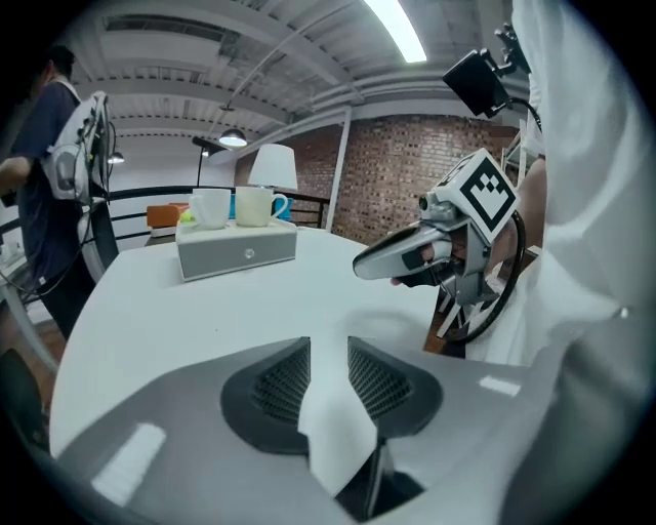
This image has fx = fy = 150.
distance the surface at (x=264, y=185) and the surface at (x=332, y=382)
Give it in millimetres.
About 635 mm.
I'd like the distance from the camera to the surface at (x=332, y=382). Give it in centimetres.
About 12.0 cm.
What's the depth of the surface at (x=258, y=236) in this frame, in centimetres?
About 28.7 cm.
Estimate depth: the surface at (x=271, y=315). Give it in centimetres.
About 19.0 cm.
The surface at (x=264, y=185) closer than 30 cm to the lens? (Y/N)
N.
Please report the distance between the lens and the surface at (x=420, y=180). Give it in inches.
About 65.2 in.
